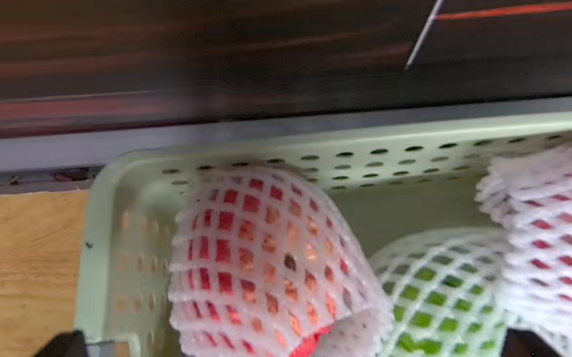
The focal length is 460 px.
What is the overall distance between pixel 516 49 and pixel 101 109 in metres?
0.21

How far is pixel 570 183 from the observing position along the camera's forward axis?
6.78 inches

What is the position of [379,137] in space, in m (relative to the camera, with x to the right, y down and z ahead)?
(0.038, -0.017, 0.186)

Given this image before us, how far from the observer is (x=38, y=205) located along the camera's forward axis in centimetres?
26.3

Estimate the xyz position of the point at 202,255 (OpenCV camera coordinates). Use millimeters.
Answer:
(-30, 25, 173)

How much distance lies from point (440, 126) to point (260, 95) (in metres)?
0.10

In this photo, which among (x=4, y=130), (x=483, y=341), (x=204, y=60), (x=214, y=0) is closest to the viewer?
(x=214, y=0)

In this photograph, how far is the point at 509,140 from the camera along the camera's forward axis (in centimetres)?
19.6

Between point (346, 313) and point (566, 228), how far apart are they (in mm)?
82

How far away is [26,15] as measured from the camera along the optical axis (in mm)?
153

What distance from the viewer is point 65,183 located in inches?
10.96

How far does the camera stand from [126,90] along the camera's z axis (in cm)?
22.7

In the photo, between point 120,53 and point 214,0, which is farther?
point 120,53

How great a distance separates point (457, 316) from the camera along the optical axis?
18.0 cm

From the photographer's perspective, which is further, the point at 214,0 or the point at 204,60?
the point at 204,60

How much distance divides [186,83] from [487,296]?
0.510 feet

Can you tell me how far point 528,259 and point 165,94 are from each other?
0.17m

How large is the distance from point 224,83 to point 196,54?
33mm

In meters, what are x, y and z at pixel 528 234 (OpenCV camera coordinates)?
(0.087, 0.017, 0.169)

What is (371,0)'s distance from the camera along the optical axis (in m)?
0.16

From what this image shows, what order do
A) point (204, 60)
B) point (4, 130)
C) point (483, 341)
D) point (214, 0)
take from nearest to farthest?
point (214, 0) → point (483, 341) → point (204, 60) → point (4, 130)

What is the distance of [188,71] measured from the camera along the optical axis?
0.21 m

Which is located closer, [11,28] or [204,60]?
[11,28]
